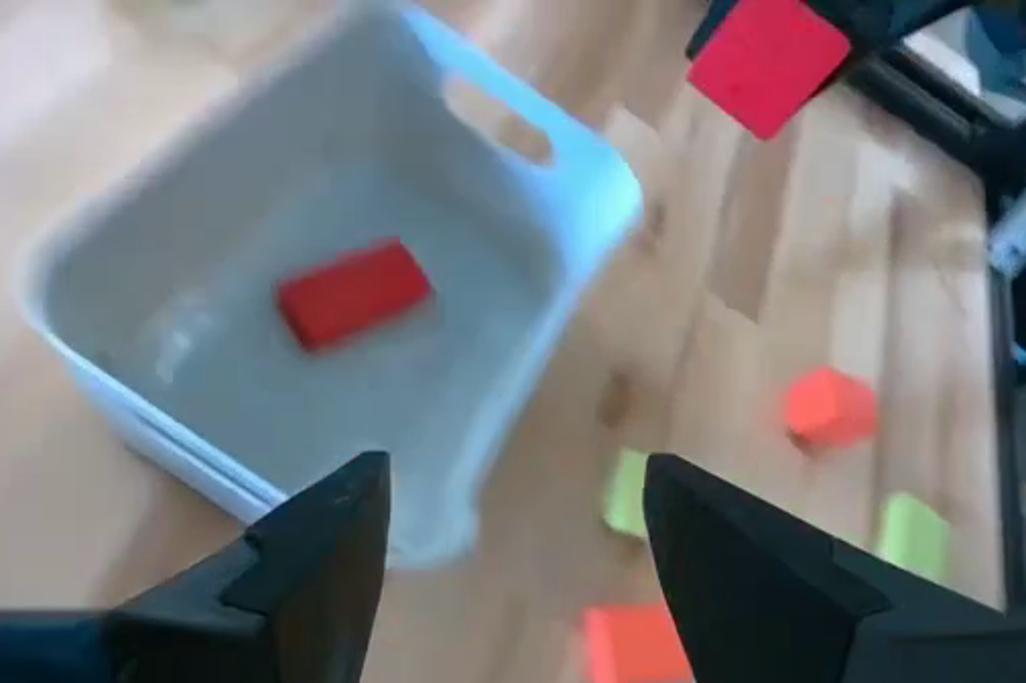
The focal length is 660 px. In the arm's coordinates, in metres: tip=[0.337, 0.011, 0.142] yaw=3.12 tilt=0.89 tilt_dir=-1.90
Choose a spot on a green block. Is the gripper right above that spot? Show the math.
Green block: pixel (915, 527)
Going straight down, the gripper lands at: (349, 616)
Gap right in the image ≈ 0.289 m
Gap up in the image ≈ 0.054 m
Image right, in the arm's axes = (cos(yaw), sin(yaw)) = (cos(3.12), sin(3.12)) = (-1.000, 0.022)
Image up, in the arm's axes = (-sin(yaw), cos(yaw)) = (-0.022, -1.000)
Move = gap right · image right + gap up · image up = 0.289 · (-1.000, 0.022) + 0.054 · (-0.022, -1.000) = (-0.290, -0.048) m
New position = tip + move = (0.337, 0.011) + (-0.290, -0.048) = (0.047, -0.037) m
Length of the move = √((-0.290)² + (-0.048)²) = 0.294 m
Lined up (within 0.02 m)? 0.294 ≥ 0.02, so no
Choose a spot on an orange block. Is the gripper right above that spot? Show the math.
Orange block: pixel (630, 633)
Going straight down, the gripper lands at: (349, 616)
Gap right in the image ≈ 0.109 m
Gap up in the image ≈ -0.004 m
Image right, in the arm's axes = (cos(yaw), sin(yaw)) = (cos(3.12), sin(3.12)) = (-1.000, 0.022)
Image up, in the arm's axes = (-sin(yaw), cos(yaw)) = (-0.022, -1.000)
Move = gap right · image right + gap up · image up = 0.109 · (-1.000, 0.022) + (-0.004) · (-0.022, -1.000) = (-0.109, 0.006) m
New position = tip + move = (0.337, 0.011) + (-0.109, 0.006) = (0.228, 0.017) m
Length of the move = √((-0.109)² + 0.006²) = 0.109 m
Lined up (within 0.02 m)? 0.109 ≥ 0.02, so no
